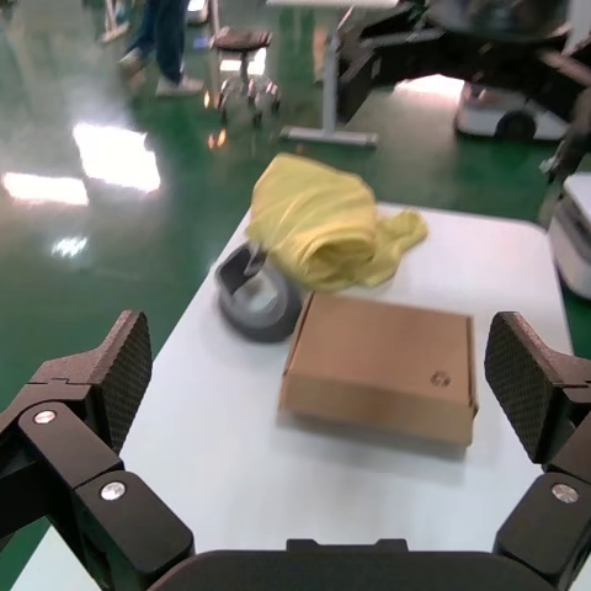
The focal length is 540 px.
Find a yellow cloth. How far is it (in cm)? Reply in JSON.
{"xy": [333, 228], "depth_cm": 92.0}
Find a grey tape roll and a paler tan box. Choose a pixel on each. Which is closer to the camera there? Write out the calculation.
Grey tape roll: at (259, 297), depth ≈ 80.9 cm
Paler tan box: at (381, 362), depth ≈ 69.0 cm
Depths: 69.0 < 80.9
Closer to the camera: paler tan box
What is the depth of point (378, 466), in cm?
61.3
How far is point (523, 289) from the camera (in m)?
0.942
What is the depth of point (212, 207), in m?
2.735
